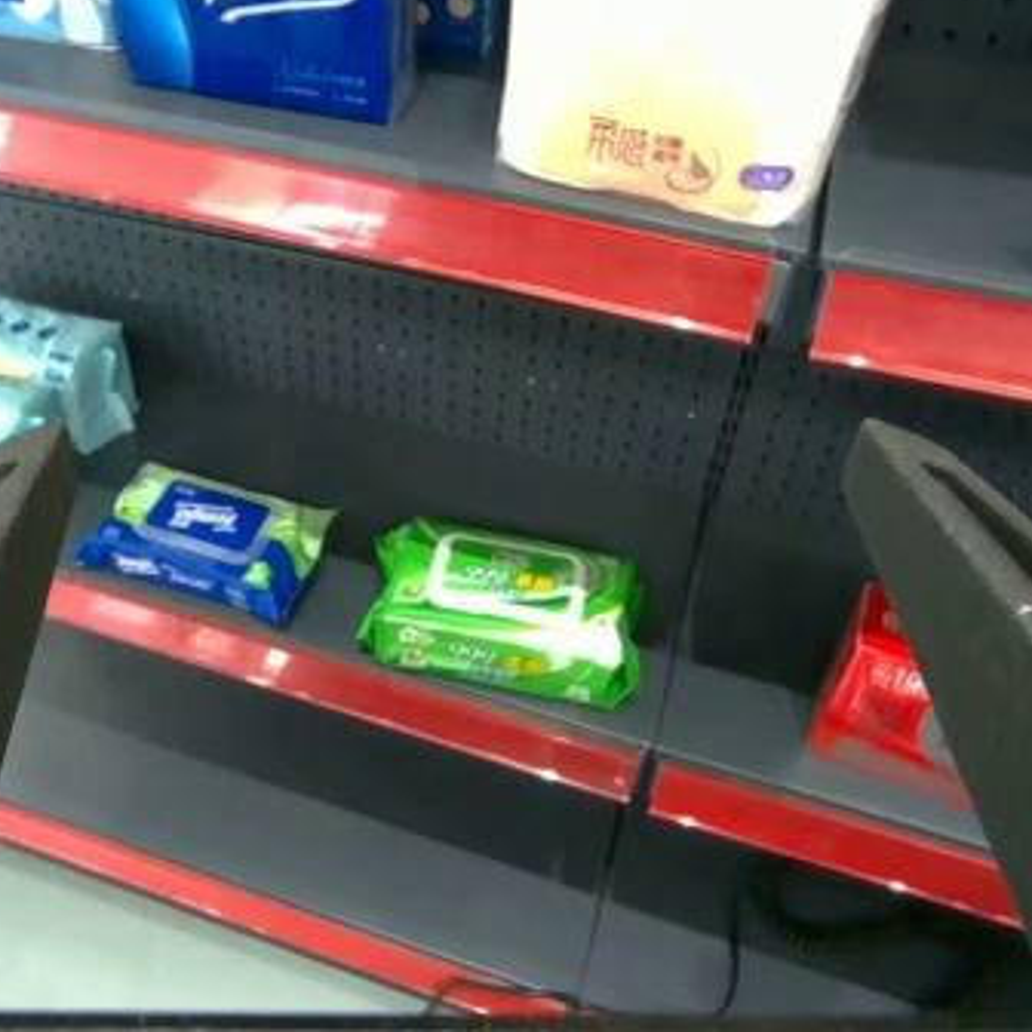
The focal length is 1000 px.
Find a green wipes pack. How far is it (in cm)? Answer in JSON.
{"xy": [505, 609], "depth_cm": 69.4}
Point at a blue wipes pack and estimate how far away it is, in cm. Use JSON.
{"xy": [204, 529], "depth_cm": 76.6}
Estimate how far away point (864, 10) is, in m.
0.387
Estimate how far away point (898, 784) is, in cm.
67.4
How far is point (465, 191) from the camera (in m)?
0.464
